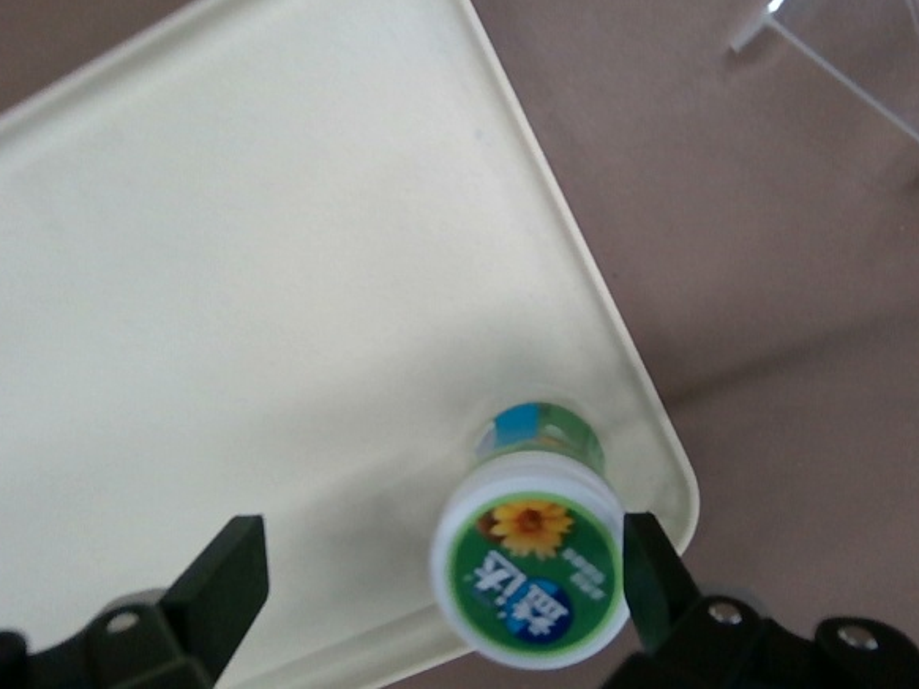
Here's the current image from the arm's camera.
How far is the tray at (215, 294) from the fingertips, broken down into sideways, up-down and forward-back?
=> Left 10.0 cm; up 4.8 cm; forward 9.4 cm.
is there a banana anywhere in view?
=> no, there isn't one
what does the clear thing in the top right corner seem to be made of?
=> it looks like clear plastic.
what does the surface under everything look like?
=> it's a plain, dull brownish surface.
